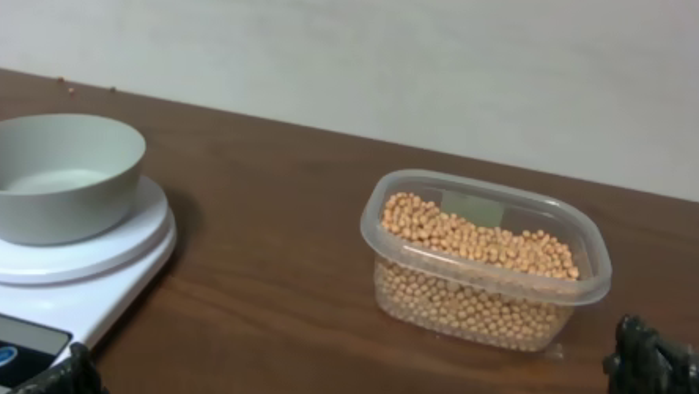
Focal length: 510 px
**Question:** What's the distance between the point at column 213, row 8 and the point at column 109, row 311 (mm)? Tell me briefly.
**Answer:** About 410 millimetres.

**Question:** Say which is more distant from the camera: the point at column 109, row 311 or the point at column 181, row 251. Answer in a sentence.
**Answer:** That would be the point at column 181, row 251.

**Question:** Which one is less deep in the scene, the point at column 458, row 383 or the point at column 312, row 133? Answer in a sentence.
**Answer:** That's the point at column 458, row 383.

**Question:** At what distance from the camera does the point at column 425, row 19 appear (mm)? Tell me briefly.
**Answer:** Approximately 558 millimetres.

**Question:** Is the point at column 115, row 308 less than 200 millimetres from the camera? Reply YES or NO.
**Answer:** NO.

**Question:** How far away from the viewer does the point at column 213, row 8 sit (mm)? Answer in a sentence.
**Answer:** The camera is 595 millimetres from the point at column 213, row 8.

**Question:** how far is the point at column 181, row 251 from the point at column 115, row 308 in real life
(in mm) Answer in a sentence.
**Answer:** The distance is about 89 millimetres.

